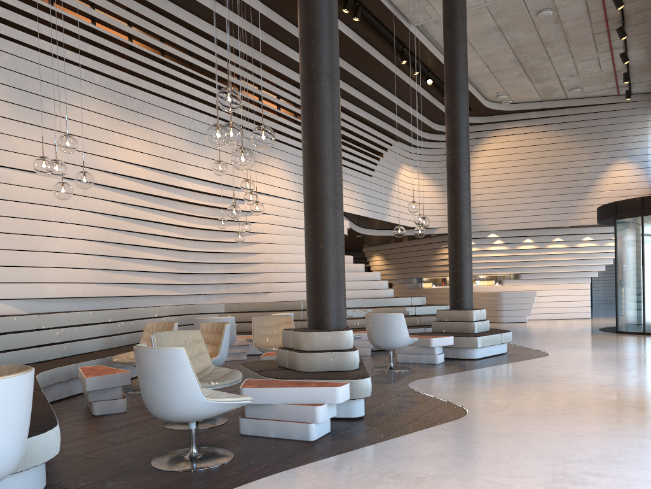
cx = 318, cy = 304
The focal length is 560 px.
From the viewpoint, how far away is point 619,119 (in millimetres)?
15255

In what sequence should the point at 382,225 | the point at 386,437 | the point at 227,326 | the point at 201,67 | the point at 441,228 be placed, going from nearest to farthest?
the point at 386,437 → the point at 227,326 → the point at 201,67 → the point at 382,225 → the point at 441,228

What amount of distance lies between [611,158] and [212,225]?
1177 cm

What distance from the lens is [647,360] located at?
7644 millimetres

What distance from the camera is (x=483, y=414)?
15.3ft

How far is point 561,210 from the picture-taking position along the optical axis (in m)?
15.8

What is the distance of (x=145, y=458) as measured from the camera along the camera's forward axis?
3.70 meters

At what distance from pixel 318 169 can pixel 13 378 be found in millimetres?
3443

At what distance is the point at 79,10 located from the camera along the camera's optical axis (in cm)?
707

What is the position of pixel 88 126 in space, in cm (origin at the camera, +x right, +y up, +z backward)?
(-289, 224, -702)

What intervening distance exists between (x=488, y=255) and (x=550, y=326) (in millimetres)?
3372

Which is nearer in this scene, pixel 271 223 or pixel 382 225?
pixel 271 223

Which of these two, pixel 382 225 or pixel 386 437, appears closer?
pixel 386 437

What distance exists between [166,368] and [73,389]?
3.36 metres

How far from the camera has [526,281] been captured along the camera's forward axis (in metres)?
17.3

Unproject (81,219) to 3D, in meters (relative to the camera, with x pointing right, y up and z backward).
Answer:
(-2.95, 1.06, -6.96)

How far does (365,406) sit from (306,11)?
3642 mm

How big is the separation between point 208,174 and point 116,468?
20.5 ft

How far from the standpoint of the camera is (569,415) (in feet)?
14.9

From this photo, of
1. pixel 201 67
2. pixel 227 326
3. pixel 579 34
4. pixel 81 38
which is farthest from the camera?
pixel 579 34

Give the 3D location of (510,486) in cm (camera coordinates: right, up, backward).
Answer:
(101, -96, -296)

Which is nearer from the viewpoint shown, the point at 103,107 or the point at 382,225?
the point at 103,107

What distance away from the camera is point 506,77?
1365cm
